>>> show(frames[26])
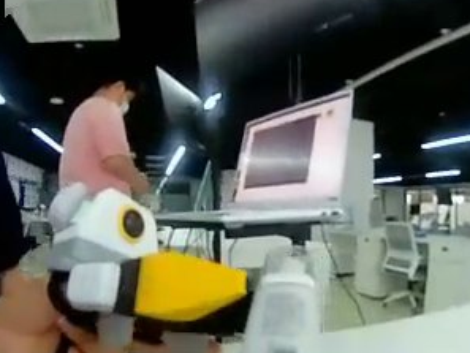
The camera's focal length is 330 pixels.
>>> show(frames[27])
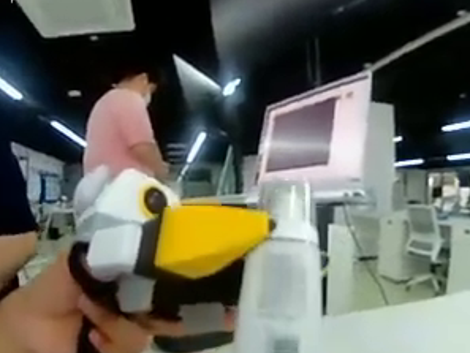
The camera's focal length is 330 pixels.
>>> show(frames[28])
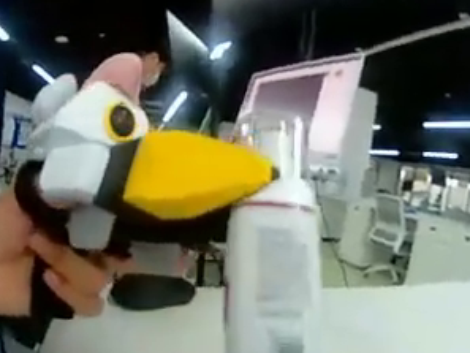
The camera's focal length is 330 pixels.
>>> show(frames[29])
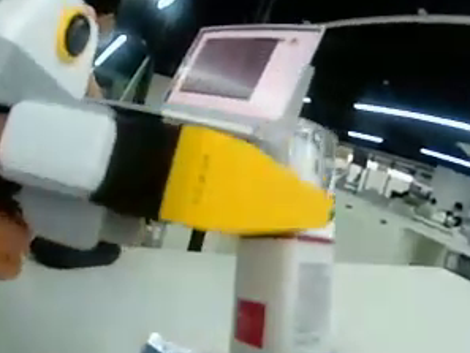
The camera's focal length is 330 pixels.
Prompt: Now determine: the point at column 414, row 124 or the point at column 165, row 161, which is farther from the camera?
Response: the point at column 414, row 124

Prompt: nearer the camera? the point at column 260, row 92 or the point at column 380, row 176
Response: the point at column 260, row 92

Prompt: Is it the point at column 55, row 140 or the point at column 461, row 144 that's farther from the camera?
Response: the point at column 461, row 144

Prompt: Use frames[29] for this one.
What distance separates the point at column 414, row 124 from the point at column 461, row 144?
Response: about 0.88 m

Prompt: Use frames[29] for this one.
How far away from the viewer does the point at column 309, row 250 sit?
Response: about 0.10 m

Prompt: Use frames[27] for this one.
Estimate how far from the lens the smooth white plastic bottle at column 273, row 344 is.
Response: about 0.10 m

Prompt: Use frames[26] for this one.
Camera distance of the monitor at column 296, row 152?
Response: about 0.71 m

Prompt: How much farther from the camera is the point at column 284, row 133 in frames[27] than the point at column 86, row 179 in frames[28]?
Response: 0.69 m

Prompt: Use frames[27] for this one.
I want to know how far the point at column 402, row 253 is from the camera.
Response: about 3.32 m

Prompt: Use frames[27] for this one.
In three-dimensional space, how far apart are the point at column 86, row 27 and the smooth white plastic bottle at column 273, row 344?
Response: about 3.32 m

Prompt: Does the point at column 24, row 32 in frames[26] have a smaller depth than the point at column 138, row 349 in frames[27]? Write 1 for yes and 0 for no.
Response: 0

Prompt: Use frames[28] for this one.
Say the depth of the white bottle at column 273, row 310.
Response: about 0.09 m

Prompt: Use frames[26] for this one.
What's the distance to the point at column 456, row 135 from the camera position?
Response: about 4.27 m

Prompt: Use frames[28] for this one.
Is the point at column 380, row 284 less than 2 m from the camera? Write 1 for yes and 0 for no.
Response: 0

